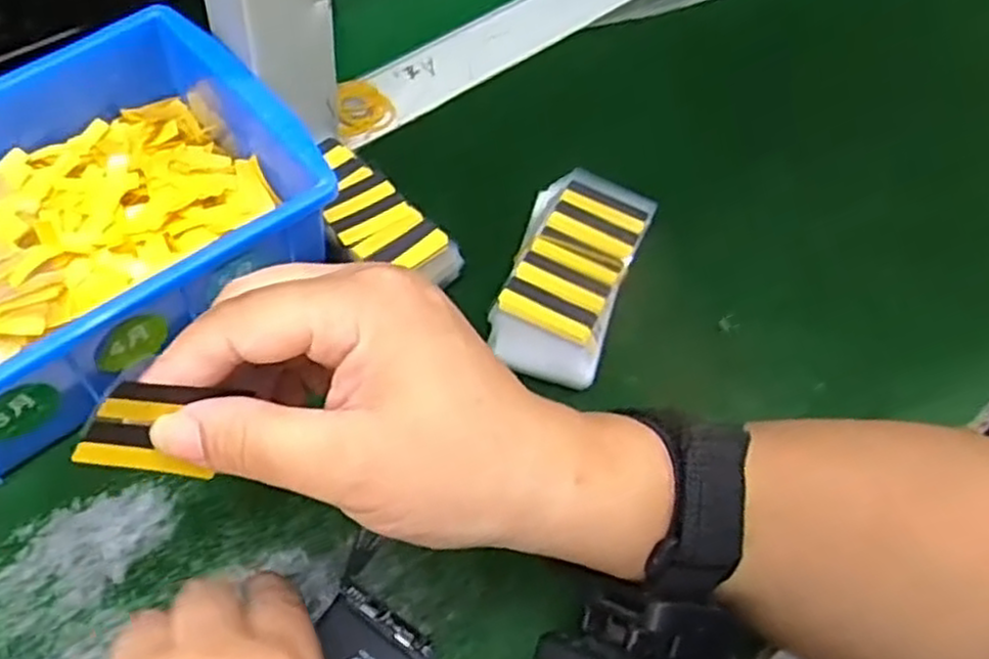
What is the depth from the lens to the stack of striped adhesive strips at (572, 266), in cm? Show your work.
Opposite edges: (601, 177), (529, 377)
Physical size across the line of sight ≈ 9.5 cm
Apparent size = √((601 - 529)² + (377 - 177)²) = 213 px
Focal length ≈ 770 px
Distance = focal length · physical size / apparent size = 770 · 9.5 / 213 = 34.3 cm
